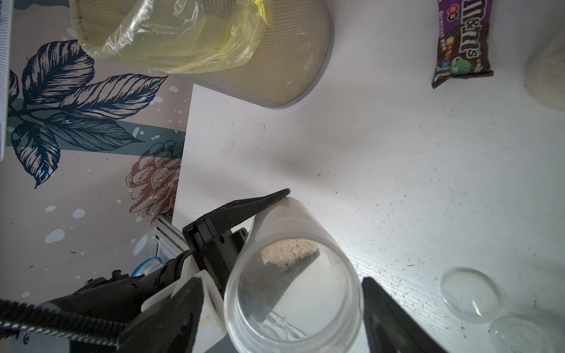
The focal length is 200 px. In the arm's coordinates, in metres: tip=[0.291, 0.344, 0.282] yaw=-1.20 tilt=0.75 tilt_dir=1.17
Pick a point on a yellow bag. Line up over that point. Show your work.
Yellow bag: pixel (167, 36)
Spot straight below the gripper: (375, 213)
Gap right in the picture ≈ -0.108 m
Gap up in the picture ≈ 0.155 m
Picture right, in the arm's axes = (cos(yaw), sin(yaw)) = (cos(-1.20), sin(-1.20)) = (0.362, -0.932)
Picture up, in the arm's axes = (-sin(yaw), cos(yaw)) = (0.932, 0.362)
Move = gap right × picture right + gap up × picture up = -0.108 × (0.362, -0.932) + 0.155 × (0.932, 0.362) = (0.105, 0.157) m
Target = tip + move = (0.291, 0.344) + (0.105, 0.157) = (0.396, 0.501) m
Length of the move = √(0.105² + 0.157²) = 0.189 m
Lined up before the move (within 0.02 m)? 0.189 ≥ 0.02, so no
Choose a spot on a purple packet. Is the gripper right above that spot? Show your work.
Purple packet: pixel (463, 15)
Spot straight below the gripper: (375, 213)
Gap right in the picture ≈ 0.106 m
Gap up in the picture ≈ 0.241 m
Picture right, in the arm's axes = (cos(yaw), sin(yaw)) = (cos(-1.20), sin(-1.20)) = (0.362, -0.932)
Picture up, in the arm's axes = (-sin(yaw), cos(yaw)) = (0.932, 0.362)
Move = gap right × picture right + gap up × picture up = 0.106 × (0.362, -0.932) + 0.241 × (0.932, 0.362) = (0.263, -0.012) m
Target = tip + move = (0.291, 0.344) + (0.263, -0.012) = (0.554, 0.332) m
Length of the move = √(0.263² + (-0.012)²) = 0.263 m
Lined up (within 0.02 m)? 0.263 ≥ 0.02, so no
